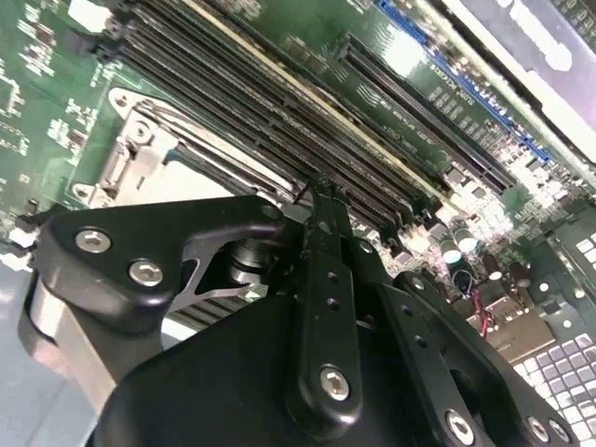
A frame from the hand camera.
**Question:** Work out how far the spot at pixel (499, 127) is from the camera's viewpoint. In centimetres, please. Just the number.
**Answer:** 14.5

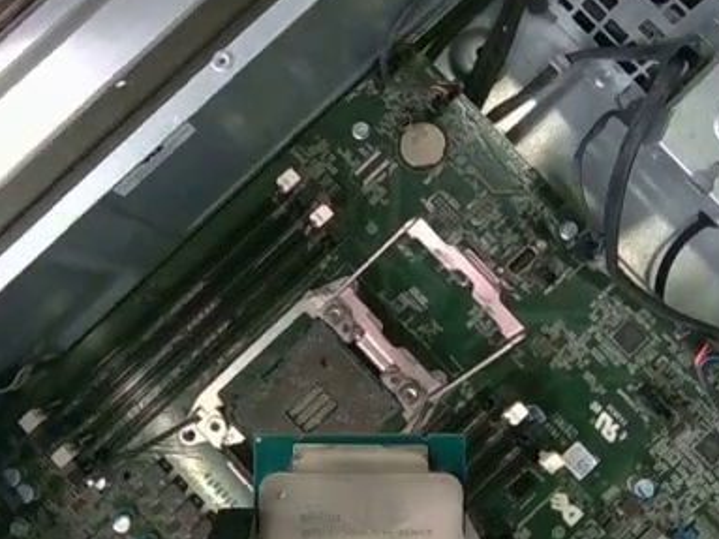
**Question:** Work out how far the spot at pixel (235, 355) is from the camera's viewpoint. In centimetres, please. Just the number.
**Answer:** 32.3

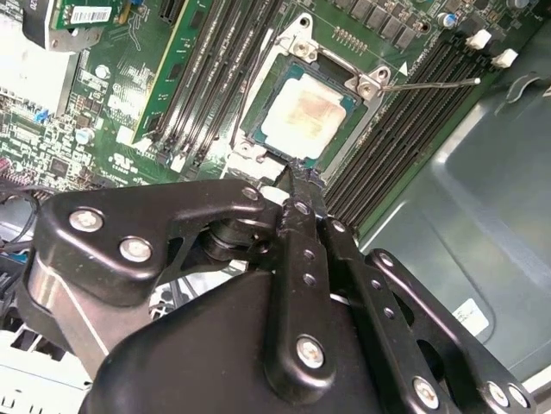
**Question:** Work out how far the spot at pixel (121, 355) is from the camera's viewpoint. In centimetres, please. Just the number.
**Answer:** 5.3

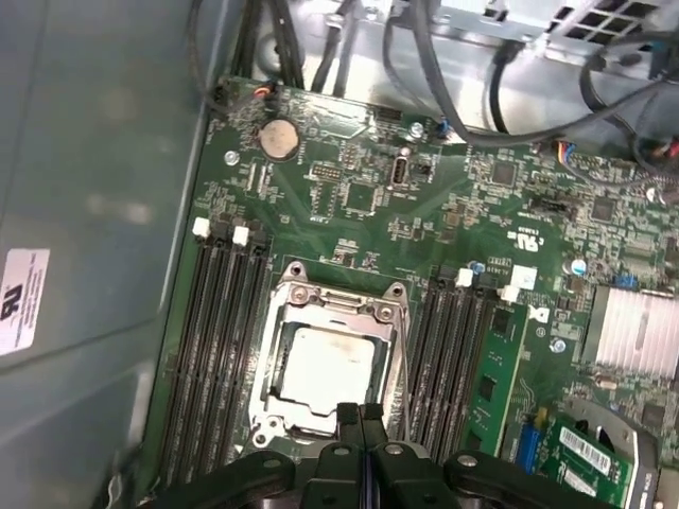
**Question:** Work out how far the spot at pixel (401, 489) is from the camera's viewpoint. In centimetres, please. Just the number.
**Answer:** 9.2

